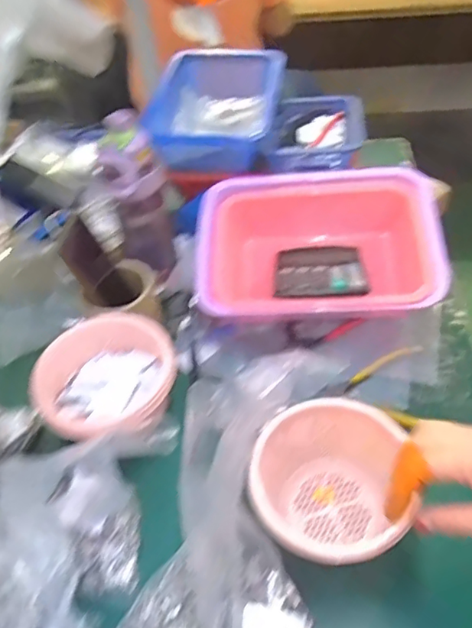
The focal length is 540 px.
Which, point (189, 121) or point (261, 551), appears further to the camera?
point (189, 121)

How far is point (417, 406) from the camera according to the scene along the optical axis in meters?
0.642

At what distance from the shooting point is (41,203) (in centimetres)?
87.9

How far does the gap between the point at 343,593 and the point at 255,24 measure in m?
1.504

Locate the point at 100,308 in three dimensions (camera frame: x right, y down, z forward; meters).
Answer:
(-0.170, -0.007, 0.675)

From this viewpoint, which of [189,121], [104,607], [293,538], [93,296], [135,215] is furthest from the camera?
[189,121]

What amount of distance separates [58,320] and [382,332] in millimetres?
445

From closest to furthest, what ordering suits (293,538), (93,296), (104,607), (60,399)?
(293,538) → (104,607) → (60,399) → (93,296)

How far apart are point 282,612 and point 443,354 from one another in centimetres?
37.3

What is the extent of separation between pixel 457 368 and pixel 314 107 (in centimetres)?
57.6

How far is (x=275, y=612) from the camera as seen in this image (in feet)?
1.500

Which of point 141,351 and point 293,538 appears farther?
point 141,351

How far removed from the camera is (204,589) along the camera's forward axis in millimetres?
492

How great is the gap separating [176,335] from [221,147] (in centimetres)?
29.3

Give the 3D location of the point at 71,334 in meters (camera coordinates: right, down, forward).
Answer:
(-0.192, 0.023, 0.632)

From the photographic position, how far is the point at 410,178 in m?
0.753

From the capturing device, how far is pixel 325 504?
0.568m

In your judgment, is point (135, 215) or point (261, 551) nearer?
point (261, 551)

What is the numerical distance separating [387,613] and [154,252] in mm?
542

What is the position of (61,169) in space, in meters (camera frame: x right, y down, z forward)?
(-0.294, -0.244, 0.900)

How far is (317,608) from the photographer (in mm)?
574

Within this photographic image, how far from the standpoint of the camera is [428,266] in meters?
0.662

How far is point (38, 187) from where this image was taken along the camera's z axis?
872 mm
